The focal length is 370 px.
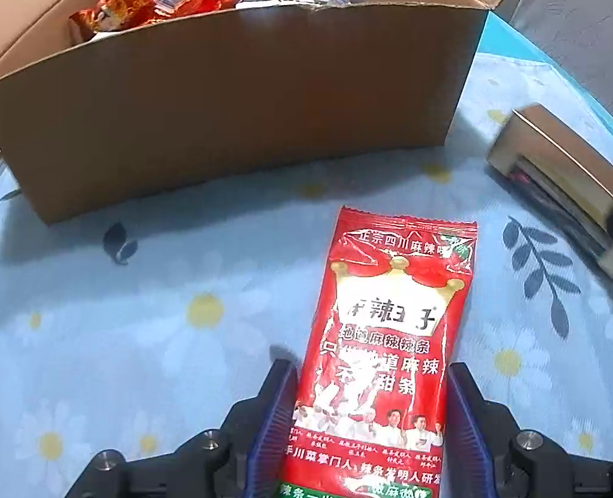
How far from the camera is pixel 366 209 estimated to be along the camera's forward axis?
0.173m

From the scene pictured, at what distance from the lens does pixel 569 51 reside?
0.614 meters

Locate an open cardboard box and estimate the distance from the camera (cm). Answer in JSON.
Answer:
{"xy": [224, 108], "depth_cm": 15.9}

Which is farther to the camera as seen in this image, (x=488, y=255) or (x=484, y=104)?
(x=484, y=104)

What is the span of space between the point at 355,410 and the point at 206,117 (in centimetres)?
13.8

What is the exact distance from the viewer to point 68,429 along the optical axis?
112mm

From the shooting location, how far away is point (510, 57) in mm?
295

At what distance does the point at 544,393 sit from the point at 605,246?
9.1 centimetres

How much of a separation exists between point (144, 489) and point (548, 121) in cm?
23.4

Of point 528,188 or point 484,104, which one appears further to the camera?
point 484,104

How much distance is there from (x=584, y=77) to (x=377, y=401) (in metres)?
0.924

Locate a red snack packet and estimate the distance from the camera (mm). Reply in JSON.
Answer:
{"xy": [386, 366], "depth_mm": 112}

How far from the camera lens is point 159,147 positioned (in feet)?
0.544

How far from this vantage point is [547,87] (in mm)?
267

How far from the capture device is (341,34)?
137 mm

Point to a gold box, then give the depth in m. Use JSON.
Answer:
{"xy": [560, 162], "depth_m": 0.152}

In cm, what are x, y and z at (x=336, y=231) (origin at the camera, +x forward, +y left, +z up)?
(15.0, -1.2, 0.7)

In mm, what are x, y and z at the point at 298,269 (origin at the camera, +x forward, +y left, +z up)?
(154, 3, -8)

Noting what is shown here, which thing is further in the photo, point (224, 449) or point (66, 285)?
point (66, 285)

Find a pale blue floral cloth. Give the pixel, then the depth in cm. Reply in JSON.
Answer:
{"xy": [69, 348], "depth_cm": 13.1}

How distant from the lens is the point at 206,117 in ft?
0.524
